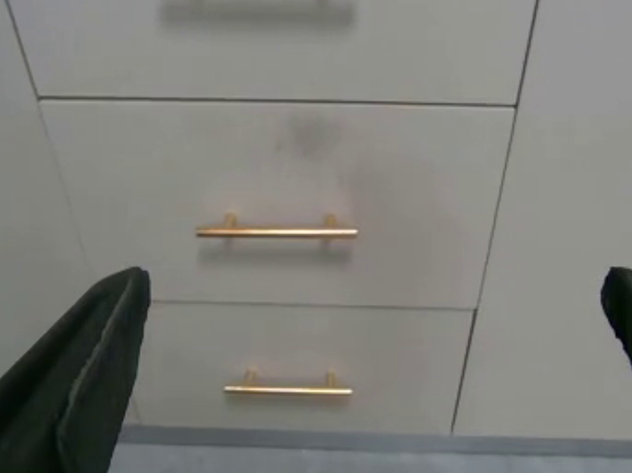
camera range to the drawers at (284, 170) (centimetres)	54.0
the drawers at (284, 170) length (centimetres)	38.7
